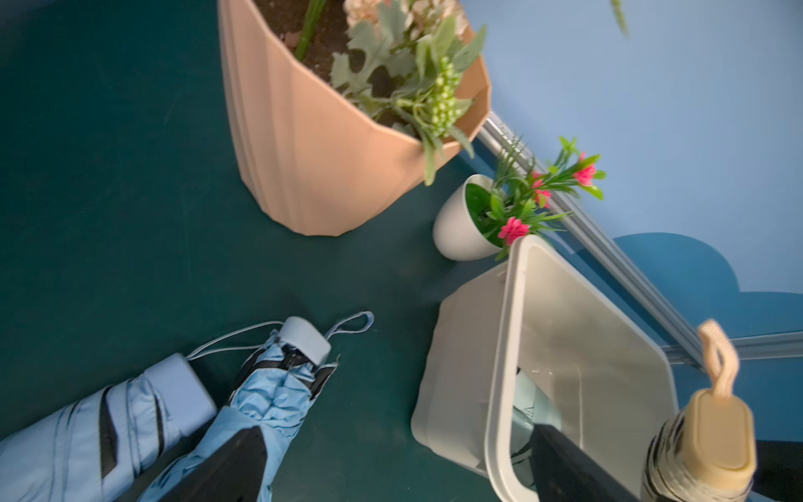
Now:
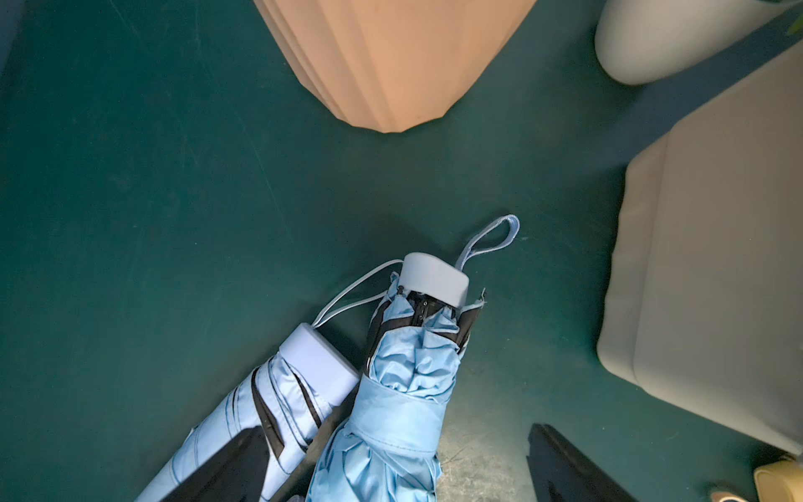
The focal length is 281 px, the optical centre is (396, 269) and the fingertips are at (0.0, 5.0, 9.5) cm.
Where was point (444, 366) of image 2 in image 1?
[296, 405]
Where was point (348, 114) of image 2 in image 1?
[271, 210]
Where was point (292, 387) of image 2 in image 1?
[147, 407]
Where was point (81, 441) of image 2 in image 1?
out of view
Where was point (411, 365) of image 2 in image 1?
[269, 399]
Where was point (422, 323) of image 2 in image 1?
[288, 369]
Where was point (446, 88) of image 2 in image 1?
[342, 218]
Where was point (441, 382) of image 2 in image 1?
[291, 416]
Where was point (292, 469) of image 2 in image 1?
[113, 496]
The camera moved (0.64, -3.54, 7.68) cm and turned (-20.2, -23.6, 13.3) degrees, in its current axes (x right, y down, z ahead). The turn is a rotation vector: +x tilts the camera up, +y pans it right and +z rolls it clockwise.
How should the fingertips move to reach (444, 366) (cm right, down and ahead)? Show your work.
Match in image 1: (296, 405)
Lens distortion: small
Corrected for the turn = (296, 405) rotated by (20.2, 23.6, -13.3) degrees = (438, 297)
Disparity in y = 297 - 366 = -69 px
Pixels from centre = 297 - 269 = 28 px
Depth = (focal length * move down - pixels from centre * move ahead) / disparity = (281 * (-3.54) - 28 * 7.68) / (-69) = (-994.74 - 215.04) / (-69) = -1209.78 / (-69) = 17.5 cm
Right of the camera ≈ 3.0 cm
Down from the camera ≈ 5.6 cm
Offset = (right, down, depth) - fingertips = (3.0, 5.6, 17.5) - (0.0, 5.0, 9.5) = (3.0, 0.6, 8.0) cm
Between the fingers? no
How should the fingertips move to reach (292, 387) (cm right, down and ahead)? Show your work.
Match in image 1: (147, 407)
Lens distortion: small
Corrected for the turn = (147, 407) rotated by (20.2, 23.6, -13.3) degrees = (335, 310)
Disparity in y = 310 - 387 = -77 px
Pixels from centre = 310 - 269 = 41 px
Depth = (focal length * move down - pixels from centre * move ahead) / disparity = (281 * (-3.54) - 41 * 7.68) / (-77) = (-994.74 - 314.88) / (-77) = -1309.62 / (-77) = 17.0 cm
Right of the camera ≈ -6.3 cm
Down from the camera ≈ 6.6 cm
Offset = (right, down, depth) - fingertips = (-6.3, 6.6, 17.0) - (0.0, 5.0, 9.5) = (-6.3, 1.6, 7.5) cm
Between the fingers? no
